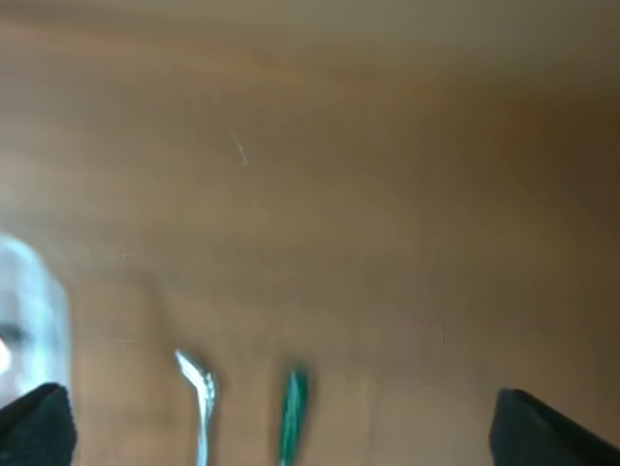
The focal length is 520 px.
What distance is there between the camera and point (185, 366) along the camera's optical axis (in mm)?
393

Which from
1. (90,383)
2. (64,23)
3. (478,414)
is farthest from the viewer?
(64,23)

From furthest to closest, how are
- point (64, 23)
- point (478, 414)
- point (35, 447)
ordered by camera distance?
point (64, 23)
point (478, 414)
point (35, 447)

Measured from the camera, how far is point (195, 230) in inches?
16.57

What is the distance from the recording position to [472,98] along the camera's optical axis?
19.29 inches

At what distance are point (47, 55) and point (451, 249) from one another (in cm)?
39.3

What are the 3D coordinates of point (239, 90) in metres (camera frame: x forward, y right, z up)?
(0.458, -0.063, 0.128)

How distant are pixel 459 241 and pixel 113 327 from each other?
0.293 meters

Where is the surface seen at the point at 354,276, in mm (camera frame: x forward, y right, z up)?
(431, 36, -36)

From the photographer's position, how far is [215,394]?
1.286 feet

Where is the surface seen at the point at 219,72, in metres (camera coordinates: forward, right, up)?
(0.459, -0.082, 0.145)

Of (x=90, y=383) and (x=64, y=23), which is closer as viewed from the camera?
(x=90, y=383)

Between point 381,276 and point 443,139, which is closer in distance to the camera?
point 381,276

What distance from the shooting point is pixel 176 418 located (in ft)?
1.259

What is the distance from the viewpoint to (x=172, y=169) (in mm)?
431

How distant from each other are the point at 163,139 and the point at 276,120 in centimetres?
10.0

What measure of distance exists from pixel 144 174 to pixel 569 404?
1.299 feet

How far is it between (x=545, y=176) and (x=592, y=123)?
7.8 centimetres

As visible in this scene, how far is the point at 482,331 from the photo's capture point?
435mm

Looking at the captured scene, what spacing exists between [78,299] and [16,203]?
3.76 inches

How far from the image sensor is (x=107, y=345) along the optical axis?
38.9 centimetres

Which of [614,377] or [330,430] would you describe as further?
[614,377]

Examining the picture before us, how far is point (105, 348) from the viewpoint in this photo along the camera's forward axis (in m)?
0.388
